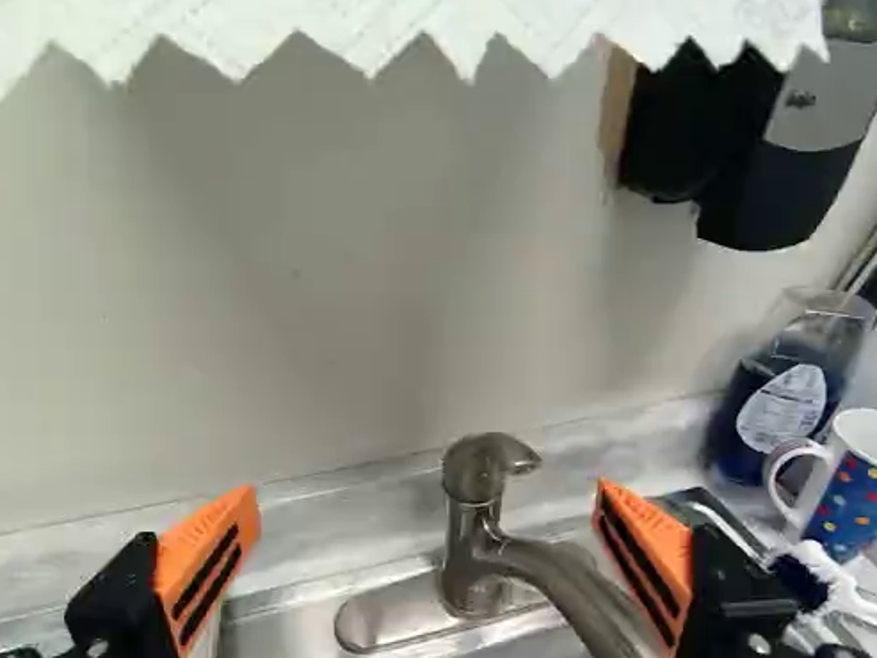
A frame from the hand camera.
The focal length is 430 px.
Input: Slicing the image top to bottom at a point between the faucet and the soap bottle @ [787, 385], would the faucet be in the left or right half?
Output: left
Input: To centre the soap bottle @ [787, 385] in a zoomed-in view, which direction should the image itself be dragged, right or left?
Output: left
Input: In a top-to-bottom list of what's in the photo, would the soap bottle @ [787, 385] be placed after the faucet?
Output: no
